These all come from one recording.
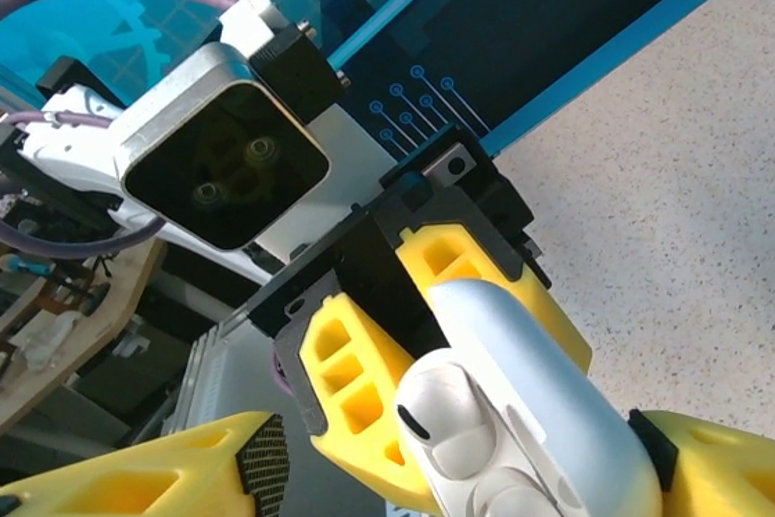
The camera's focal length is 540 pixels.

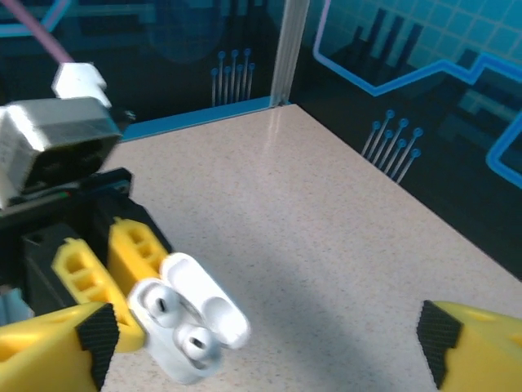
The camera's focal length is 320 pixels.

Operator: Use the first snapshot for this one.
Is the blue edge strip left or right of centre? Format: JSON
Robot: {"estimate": "right"}
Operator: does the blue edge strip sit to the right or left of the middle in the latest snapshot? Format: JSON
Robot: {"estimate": "left"}
